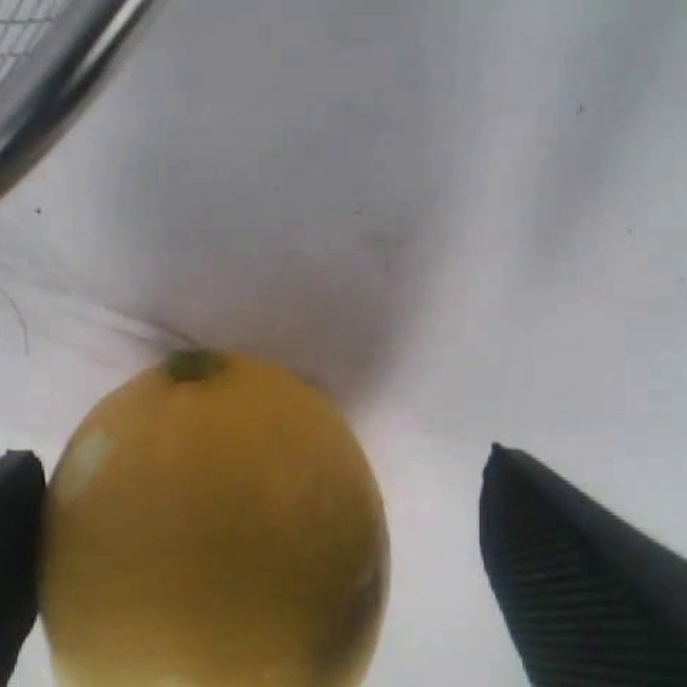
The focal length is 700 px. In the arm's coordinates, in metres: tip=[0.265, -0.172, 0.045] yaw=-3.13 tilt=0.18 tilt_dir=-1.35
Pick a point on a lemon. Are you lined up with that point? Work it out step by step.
Lemon: pixel (218, 531)
Where the gripper would land: (266, 499)
Offset right in the picture ≈ -0.006 m
Offset up in the picture ≈ 0.006 m, ignoring height (the point only appears below the landing spot because of the viewpoint)
Picture right, in the arm's axes = (cos(yaw), sin(yaw)) = (cos(-3.13), sin(-3.13)) = (-1.000, -0.012)
Picture up, in the arm's axes = (-sin(yaw), cos(yaw)) = (0.012, -1.000)
Move = offset right × picture right + offset up × picture up = -0.006 × (-1.000, -0.012) + 0.006 × (0.012, -1.000) = (0.006, -0.006) m
Target = tip + move = (0.265, -0.172) + (0.006, -0.006) = (0.271, -0.178) m
Length of the move = √(0.006² + (-0.006)²) = 0.008 m
Lined up (within 0.02 m)? 0.008 < 0.02, so yes
